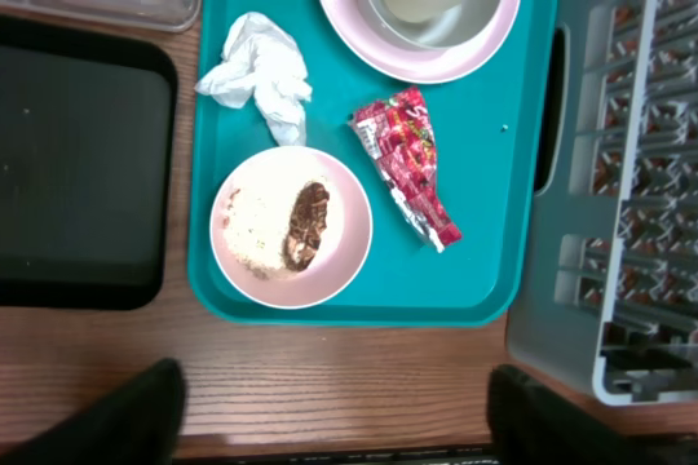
in-hand camera vertical offset from the gripper's centerline to the tissue (cm; positive means down): -4.6
remaining TCP advance to the small pink bowl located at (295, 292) (cm): 20.6
the tissue side relative to gripper (left/right): left
the tissue along-axis offset from the gripper tips (cm): 23.3
